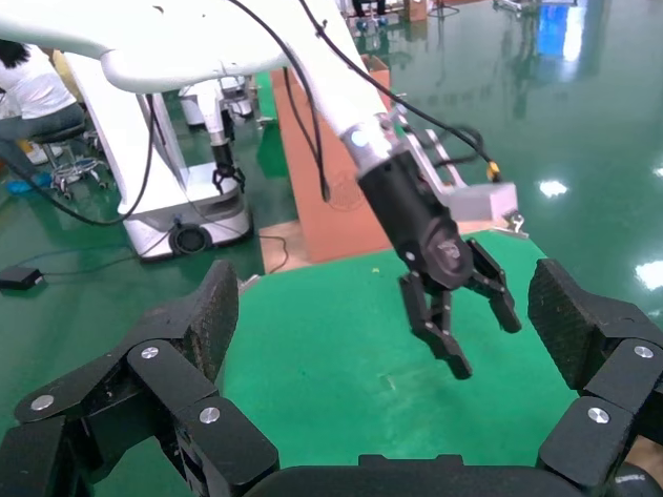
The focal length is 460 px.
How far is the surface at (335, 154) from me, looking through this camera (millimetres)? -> 1583 millimetres.
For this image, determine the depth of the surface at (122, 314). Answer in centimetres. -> 205 centimetres.
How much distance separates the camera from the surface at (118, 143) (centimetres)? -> 192 centimetres.
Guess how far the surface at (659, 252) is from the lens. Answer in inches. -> 64 inches.
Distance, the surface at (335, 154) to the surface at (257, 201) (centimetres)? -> 100 centimetres.
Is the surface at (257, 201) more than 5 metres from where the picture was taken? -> No.
